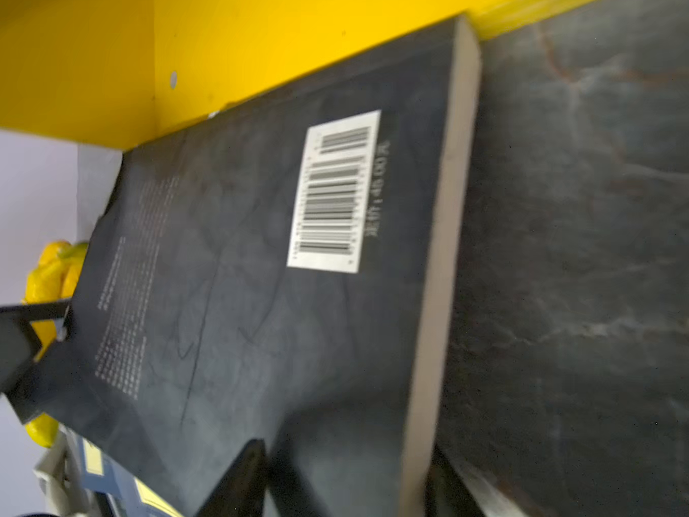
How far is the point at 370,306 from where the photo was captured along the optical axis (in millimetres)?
80

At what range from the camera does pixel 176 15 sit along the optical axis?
0.196 m

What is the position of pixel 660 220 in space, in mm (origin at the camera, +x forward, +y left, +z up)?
(72, -65, 7)

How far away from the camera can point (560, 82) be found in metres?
0.083

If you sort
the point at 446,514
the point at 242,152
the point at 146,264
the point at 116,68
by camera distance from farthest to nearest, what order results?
1. the point at 116,68
2. the point at 146,264
3. the point at 242,152
4. the point at 446,514

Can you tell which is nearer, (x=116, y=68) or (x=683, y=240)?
(x=683, y=240)

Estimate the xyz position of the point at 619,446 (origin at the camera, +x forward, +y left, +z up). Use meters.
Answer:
(0.077, -0.061, -0.039)

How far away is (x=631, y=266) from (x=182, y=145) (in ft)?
0.559

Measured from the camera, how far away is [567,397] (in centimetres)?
8.4

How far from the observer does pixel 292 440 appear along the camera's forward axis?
88 millimetres

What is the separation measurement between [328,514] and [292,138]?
0.096 meters

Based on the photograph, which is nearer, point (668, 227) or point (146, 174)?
point (668, 227)

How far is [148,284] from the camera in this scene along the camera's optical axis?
0.506 ft

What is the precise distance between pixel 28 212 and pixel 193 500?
538 mm

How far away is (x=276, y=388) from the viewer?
9.4cm

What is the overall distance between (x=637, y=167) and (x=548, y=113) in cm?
2.2

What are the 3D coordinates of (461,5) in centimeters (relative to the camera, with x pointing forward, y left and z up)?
(8.7, -2.9, 6.0)

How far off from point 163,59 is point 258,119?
138 millimetres

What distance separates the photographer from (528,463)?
90mm

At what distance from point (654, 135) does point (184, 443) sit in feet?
0.501

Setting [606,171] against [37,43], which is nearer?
[606,171]

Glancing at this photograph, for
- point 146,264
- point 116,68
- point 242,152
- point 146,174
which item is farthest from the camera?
point 116,68

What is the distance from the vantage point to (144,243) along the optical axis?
0.166 meters
